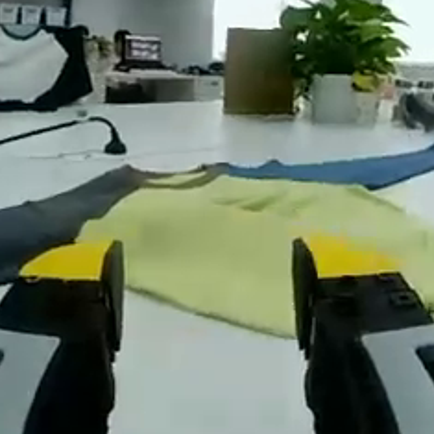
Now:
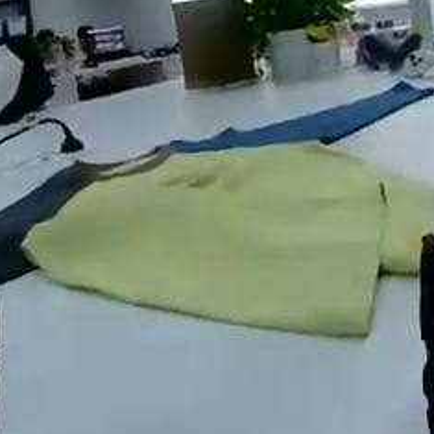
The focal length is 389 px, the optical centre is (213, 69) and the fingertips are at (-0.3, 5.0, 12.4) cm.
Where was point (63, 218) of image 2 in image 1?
[117, 220]
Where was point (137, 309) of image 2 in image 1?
[198, 318]
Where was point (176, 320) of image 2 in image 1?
[241, 334]
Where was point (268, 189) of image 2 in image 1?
[319, 224]
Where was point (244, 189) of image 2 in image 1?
[297, 220]
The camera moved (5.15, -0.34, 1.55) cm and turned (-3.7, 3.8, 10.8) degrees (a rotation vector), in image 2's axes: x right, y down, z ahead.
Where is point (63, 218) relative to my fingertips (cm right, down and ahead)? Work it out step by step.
Match in image 1: (117, 220)
Lens distortion: too large to triangulate
Depth ≈ 32.0 cm
Right of the camera ≈ -13.8 cm
Down from the camera ≈ 13.8 cm
From the fingertips = (right, down, depth) - fingertips = (-13.8, 13.8, 32.0) - (-0.3, 5.0, 12.4) = (-13.5, 8.8, 19.6) cm
Would closing now pinch that exact spot? no
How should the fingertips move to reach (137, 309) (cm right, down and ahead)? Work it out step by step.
Match in image 1: (198, 318)
Lens distortion: too large to triangulate
Depth ≈ 19.8 cm
Right of the camera ≈ -4.5 cm
Down from the camera ≈ 14.4 cm
From the fingertips = (right, down, depth) - fingertips = (-4.5, 14.4, 19.8) - (-0.3, 5.0, 12.4) = (-4.2, 9.4, 7.4) cm
Would closing now pinch that exact spot? no
